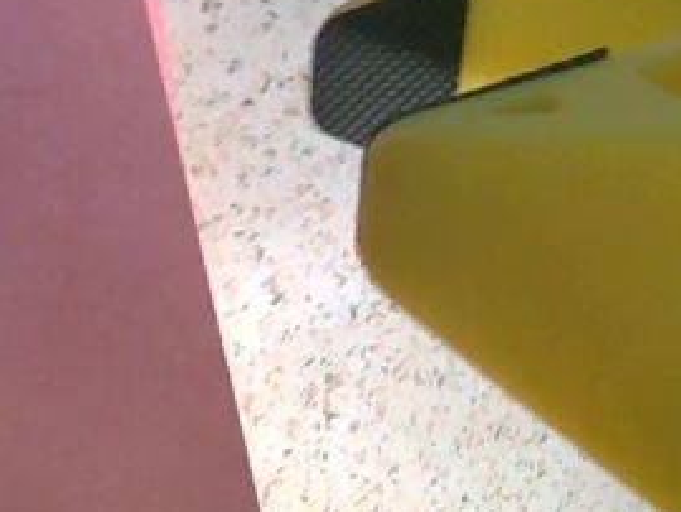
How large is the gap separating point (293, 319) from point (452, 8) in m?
0.098

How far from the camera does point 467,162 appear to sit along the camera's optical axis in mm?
81

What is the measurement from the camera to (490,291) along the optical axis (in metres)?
0.083

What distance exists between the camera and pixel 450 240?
0.277 ft

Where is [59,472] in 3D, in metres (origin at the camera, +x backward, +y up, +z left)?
(-0.094, -0.021, 0.028)

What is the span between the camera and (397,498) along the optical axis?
0.836 feet

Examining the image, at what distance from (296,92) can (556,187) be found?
0.129 m

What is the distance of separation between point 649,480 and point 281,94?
13.2 centimetres

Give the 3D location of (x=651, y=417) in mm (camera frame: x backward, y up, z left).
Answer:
(-78, -12, -22)

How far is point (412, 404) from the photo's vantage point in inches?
9.95

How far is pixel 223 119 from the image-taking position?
0.186 meters

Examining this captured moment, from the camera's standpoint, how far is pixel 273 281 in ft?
0.674

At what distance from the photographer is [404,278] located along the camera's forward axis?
0.088 metres

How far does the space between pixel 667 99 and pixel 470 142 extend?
0.047ft

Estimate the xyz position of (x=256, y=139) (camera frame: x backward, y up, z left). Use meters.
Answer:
(-0.194, 0.023, 0.017)

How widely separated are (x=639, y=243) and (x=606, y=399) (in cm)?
1.3

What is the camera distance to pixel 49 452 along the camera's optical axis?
0.307 feet
